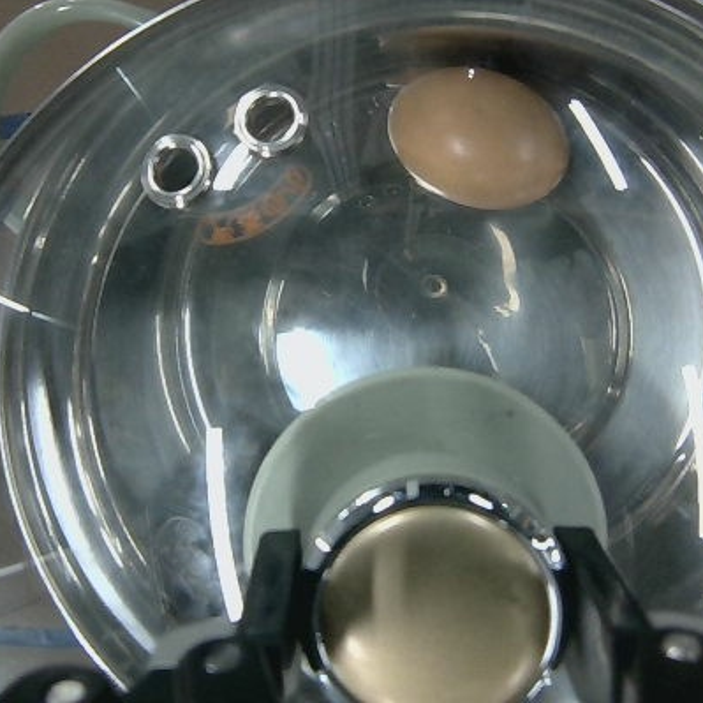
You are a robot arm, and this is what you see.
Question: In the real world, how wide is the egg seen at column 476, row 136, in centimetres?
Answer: 6.0 cm.

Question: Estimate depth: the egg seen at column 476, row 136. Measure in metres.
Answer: 0.244 m.

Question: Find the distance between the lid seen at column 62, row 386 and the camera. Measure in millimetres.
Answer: 224 mm.

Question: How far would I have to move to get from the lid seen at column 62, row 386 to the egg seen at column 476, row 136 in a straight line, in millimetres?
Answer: 138 mm.

